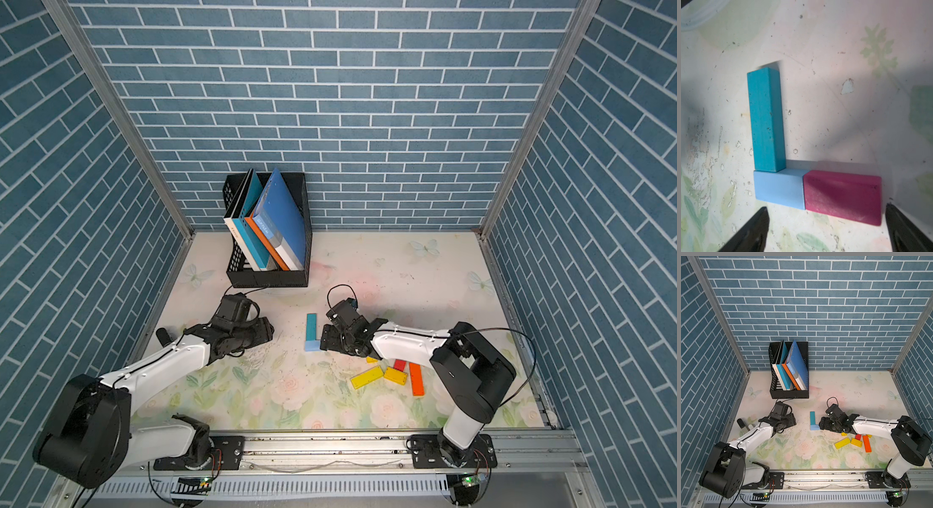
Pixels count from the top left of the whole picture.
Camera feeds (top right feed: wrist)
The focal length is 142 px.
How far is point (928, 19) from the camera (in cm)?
8.7
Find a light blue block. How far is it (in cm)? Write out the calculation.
Location: (779, 188)
Edge pixels: (778, 204), (781, 170)
Size in the image = √((781 − 778)² + (204 − 170)²) = 34 px
Real size ≈ 3.0 cm
Depth = focal length × real size / size in the image = 142 × 3.0 / 34 = 12.5 cm
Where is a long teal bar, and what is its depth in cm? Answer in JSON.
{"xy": [766, 119], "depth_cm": 12.8}
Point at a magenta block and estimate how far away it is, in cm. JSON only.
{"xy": [842, 196], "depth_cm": 10.3}
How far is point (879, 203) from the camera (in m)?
0.093
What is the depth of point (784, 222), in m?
0.149
